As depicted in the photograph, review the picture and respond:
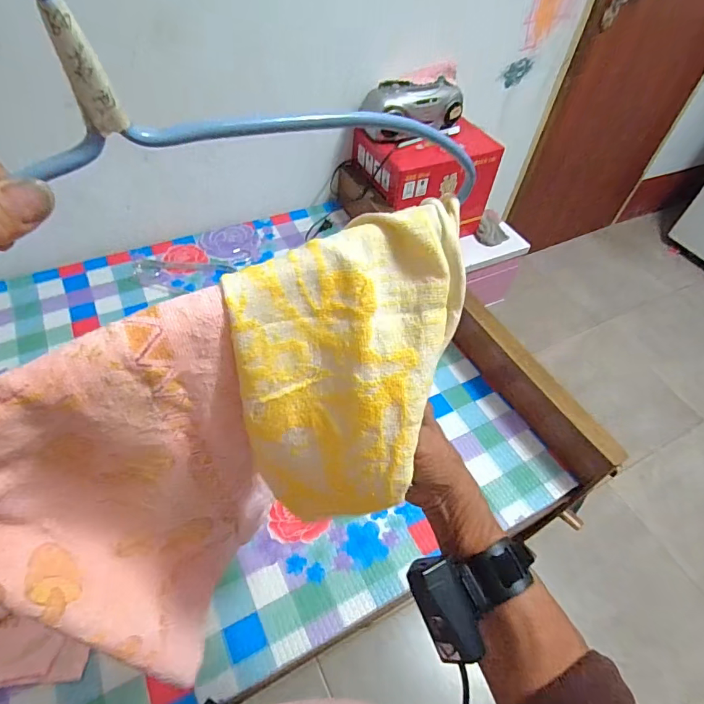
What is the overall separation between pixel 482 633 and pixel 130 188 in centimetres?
117.3

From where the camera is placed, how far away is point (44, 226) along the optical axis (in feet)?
3.54

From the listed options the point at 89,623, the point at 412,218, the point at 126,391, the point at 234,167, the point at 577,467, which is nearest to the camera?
the point at 126,391

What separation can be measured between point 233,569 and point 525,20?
1465mm

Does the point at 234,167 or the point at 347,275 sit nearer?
the point at 347,275

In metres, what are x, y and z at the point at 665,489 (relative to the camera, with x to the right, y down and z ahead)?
(0.916, 0.402, 1.312)

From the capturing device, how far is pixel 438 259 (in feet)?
0.99

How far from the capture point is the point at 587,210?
2.07m

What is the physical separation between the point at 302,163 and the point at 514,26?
0.67 meters

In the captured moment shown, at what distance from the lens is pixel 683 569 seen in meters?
1.23

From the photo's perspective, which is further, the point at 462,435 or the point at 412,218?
the point at 462,435

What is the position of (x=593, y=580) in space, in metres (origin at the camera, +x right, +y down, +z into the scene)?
(0.653, 0.618, 1.212)

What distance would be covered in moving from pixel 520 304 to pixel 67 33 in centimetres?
175.1

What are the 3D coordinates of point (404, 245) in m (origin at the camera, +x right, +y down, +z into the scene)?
(0.035, -0.072, 0.304)

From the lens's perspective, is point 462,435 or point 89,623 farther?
point 462,435

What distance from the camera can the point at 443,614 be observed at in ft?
1.02

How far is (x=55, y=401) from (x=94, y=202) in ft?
3.42

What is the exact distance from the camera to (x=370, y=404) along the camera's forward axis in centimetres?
31.1

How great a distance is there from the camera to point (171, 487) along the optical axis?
1.227ft

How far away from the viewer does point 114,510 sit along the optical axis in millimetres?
384

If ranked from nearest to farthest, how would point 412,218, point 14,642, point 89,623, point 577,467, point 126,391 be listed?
point 126,391, point 412,218, point 89,623, point 14,642, point 577,467

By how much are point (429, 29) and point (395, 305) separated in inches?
44.28

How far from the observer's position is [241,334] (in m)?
0.28
